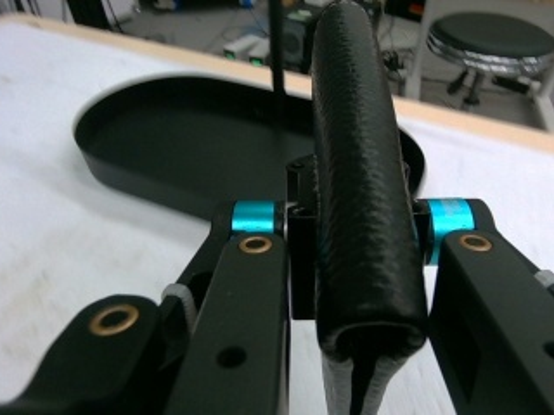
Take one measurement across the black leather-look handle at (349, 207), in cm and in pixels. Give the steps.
Real span ≈ 2.0 cm
Endpoints: (318, 208), (408, 206)
Span in the image = √((408 - 318)² + (208 - 206)²) = 90 px
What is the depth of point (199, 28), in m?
2.223
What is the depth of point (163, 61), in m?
0.477
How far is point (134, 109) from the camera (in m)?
0.372
